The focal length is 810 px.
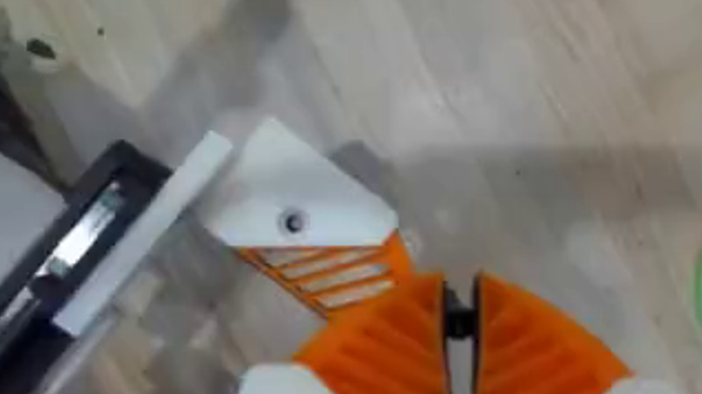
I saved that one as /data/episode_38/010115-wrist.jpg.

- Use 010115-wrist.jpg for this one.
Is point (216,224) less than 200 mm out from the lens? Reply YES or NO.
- NO
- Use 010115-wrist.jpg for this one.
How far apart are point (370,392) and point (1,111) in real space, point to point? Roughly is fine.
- 334 mm
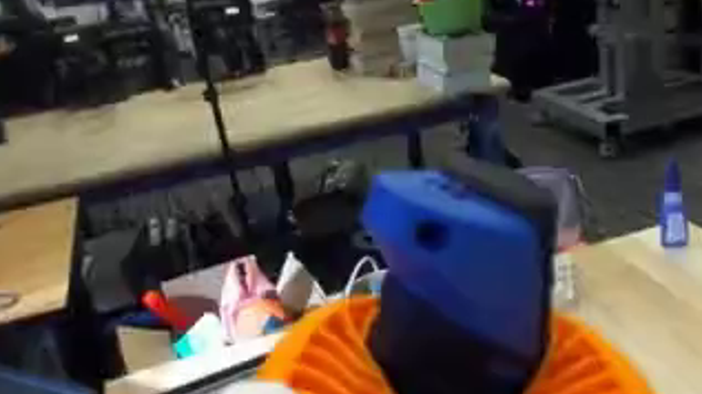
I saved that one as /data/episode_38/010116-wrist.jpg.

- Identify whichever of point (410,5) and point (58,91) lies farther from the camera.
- point (58,91)
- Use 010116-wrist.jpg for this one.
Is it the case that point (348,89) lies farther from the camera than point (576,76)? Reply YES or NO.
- NO
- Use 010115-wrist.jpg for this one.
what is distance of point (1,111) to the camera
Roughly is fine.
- 431 mm
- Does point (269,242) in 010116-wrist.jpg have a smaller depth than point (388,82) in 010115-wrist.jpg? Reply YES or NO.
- NO
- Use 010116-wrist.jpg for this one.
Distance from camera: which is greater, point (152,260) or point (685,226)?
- point (152,260)
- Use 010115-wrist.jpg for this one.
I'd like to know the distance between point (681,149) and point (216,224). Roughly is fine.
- 259 mm
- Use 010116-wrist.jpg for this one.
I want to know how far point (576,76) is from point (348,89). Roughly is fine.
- 2644 mm
